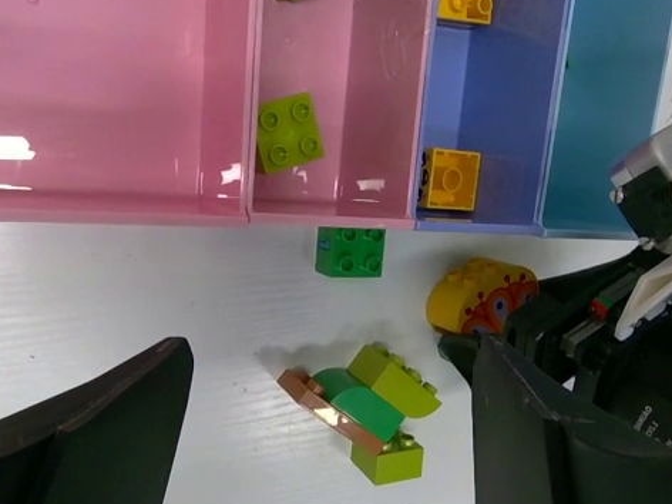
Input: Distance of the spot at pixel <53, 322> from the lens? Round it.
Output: About 26cm.
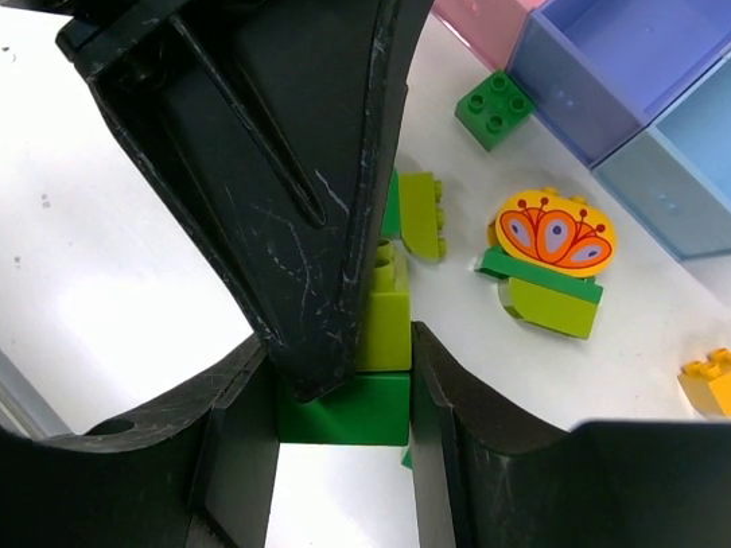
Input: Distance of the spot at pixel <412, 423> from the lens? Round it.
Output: About 12cm.
